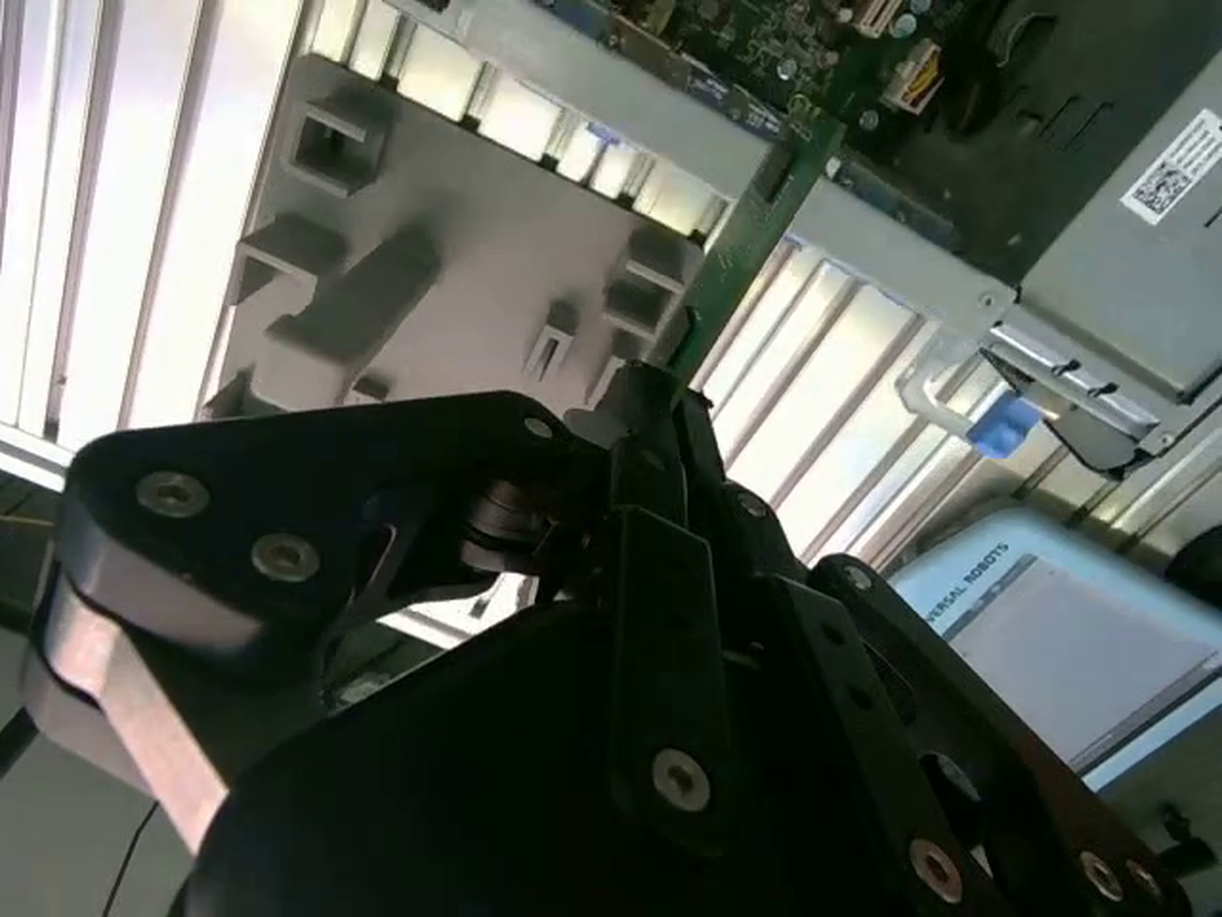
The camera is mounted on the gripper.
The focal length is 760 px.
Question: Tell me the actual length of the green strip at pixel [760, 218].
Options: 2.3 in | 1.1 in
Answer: 2.3 in

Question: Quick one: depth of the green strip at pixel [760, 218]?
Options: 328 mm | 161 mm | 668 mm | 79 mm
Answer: 161 mm

